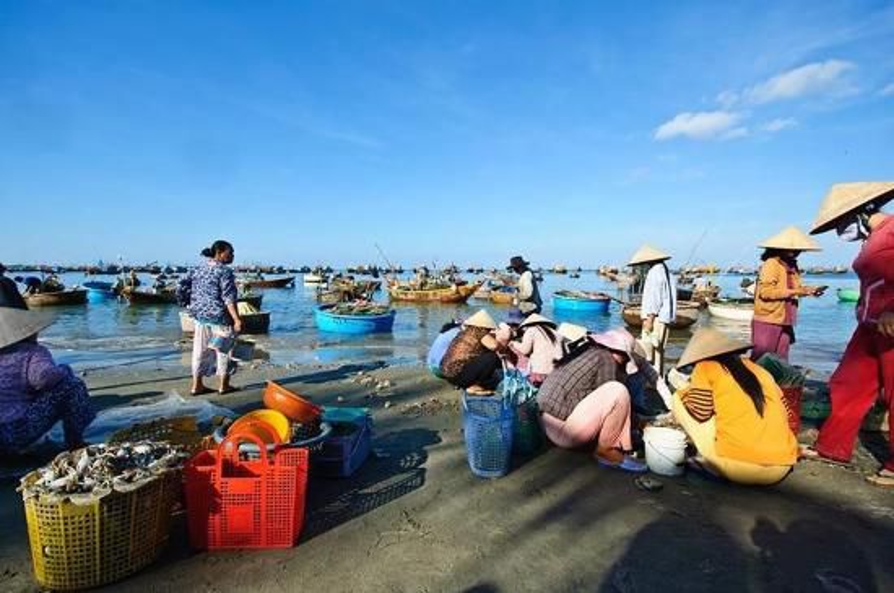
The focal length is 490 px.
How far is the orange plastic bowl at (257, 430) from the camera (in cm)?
312.5
